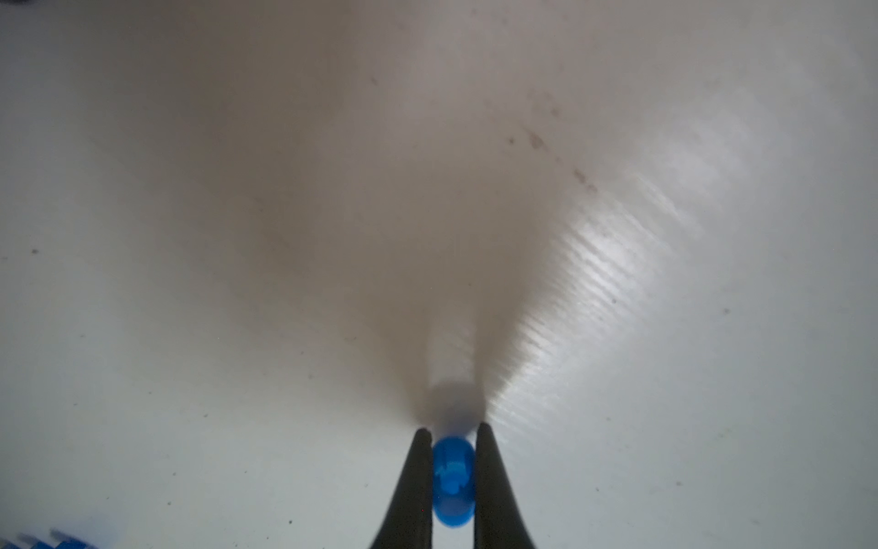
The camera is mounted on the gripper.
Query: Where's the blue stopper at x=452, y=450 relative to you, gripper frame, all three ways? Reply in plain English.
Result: Go 0.1 cm right, 0.3 cm down and 0.0 cm forward.
